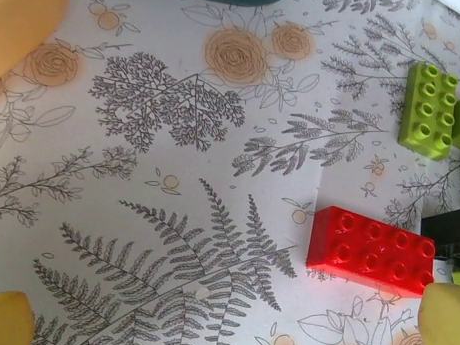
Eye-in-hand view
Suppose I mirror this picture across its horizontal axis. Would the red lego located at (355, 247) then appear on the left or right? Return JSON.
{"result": "right"}
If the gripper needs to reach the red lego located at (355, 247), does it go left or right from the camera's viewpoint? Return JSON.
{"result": "right"}
